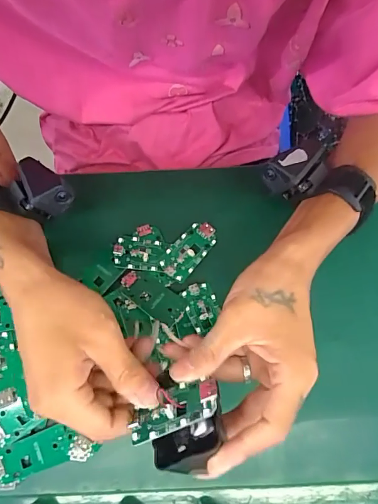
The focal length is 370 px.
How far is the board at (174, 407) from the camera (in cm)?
23.7
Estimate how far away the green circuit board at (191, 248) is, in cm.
35.9
